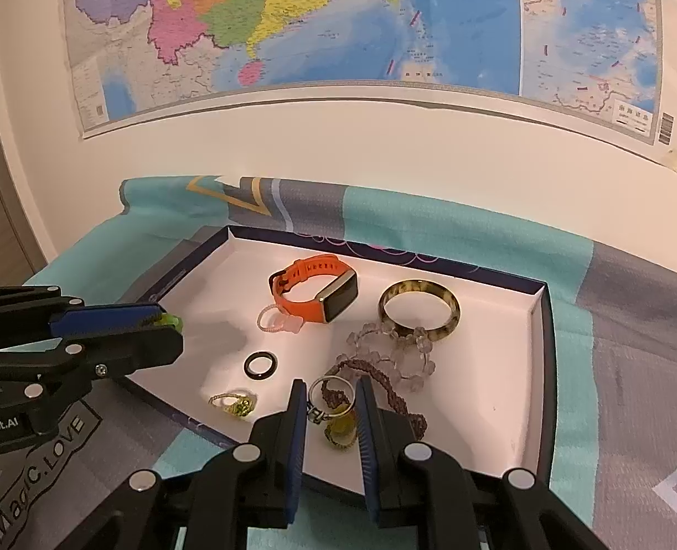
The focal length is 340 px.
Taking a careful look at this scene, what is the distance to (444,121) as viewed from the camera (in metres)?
0.277

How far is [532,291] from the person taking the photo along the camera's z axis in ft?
0.764

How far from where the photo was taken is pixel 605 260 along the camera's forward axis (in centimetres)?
24.4

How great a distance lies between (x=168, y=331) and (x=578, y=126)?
1.083ft

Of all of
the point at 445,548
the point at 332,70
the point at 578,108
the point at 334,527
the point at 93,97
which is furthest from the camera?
the point at 93,97

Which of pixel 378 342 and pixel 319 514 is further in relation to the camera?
pixel 378 342

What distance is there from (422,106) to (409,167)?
2.52 inches

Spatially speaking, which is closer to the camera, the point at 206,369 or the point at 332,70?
the point at 206,369

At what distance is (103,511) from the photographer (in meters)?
0.047

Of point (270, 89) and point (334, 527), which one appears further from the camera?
point (270, 89)

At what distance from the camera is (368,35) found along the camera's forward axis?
256mm

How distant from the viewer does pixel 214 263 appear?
1.035 feet

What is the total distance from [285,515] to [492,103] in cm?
31.2

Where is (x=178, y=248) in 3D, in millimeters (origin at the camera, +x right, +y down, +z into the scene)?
(-183, -34, 358)

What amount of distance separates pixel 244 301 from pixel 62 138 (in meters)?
0.776

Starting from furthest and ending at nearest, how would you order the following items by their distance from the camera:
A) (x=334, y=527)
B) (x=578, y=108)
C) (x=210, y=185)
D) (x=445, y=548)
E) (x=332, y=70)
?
1. (x=210, y=185)
2. (x=332, y=70)
3. (x=578, y=108)
4. (x=334, y=527)
5. (x=445, y=548)

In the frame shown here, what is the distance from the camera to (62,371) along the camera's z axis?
0.085m

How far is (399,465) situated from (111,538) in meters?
0.071

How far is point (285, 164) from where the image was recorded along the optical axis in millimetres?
378

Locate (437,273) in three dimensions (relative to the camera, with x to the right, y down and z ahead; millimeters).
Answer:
(78, -2, 262)

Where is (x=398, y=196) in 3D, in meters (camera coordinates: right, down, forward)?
(0.059, -0.079, 0.329)

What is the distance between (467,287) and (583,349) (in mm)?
108

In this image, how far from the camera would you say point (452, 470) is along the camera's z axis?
0.221 feet
